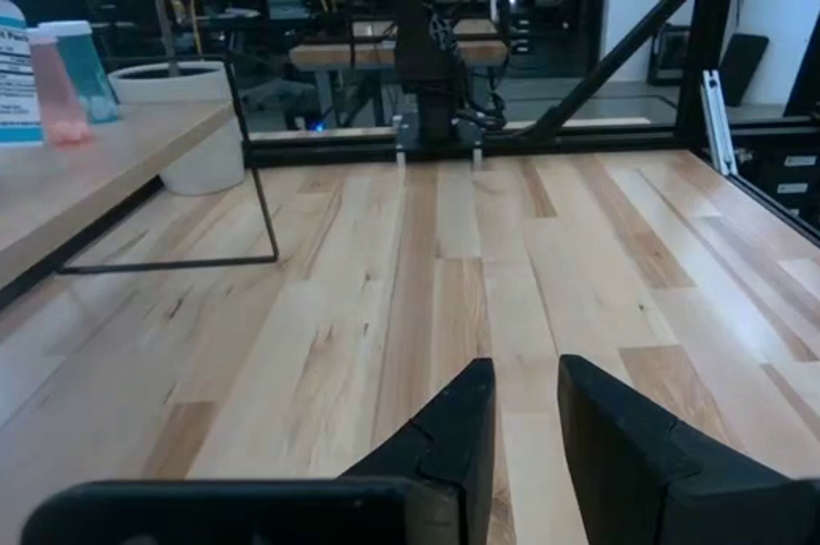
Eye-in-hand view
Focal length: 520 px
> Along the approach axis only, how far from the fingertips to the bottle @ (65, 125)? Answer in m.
0.237 m
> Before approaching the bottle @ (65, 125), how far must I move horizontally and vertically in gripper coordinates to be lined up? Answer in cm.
26.9 cm left; 4.4 cm up
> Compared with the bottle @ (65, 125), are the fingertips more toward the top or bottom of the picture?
bottom
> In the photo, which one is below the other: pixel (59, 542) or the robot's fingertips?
pixel (59, 542)
